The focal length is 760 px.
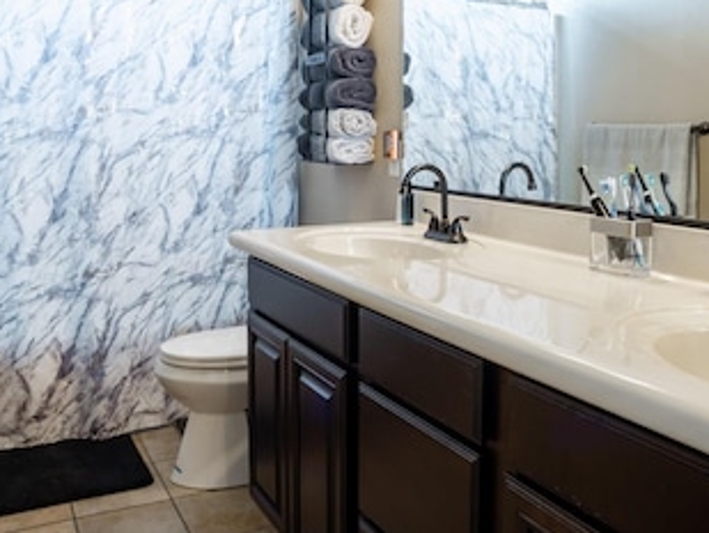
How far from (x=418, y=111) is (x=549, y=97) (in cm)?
57

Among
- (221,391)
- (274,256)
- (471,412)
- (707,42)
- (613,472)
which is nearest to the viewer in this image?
(613,472)

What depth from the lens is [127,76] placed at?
2.76m

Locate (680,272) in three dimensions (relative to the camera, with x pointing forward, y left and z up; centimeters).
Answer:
(154, -66, -1)

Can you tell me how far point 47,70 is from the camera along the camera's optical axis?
8.69 feet

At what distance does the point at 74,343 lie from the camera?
2868 mm

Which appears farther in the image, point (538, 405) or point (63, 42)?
point (63, 42)

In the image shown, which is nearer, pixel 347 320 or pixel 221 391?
pixel 347 320

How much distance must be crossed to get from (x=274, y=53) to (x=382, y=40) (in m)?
0.62

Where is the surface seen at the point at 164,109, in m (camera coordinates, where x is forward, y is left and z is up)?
(2.84, 0.72, 0.60)

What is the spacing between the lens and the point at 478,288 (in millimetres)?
1467

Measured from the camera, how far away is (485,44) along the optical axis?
83.2 inches

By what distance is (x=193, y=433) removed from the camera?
2613mm

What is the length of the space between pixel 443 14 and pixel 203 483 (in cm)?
169

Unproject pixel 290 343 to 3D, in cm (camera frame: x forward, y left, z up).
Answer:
(193, 16, -18)

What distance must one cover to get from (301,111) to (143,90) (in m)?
0.61

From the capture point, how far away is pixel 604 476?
0.98m

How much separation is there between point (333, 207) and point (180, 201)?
23.4 inches

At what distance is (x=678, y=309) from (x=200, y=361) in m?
1.61

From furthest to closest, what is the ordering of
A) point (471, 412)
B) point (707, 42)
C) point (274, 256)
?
point (274, 256) > point (707, 42) > point (471, 412)

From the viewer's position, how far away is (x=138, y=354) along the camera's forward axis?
2.97m

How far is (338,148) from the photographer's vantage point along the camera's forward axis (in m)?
2.55

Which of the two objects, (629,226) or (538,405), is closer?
(538,405)
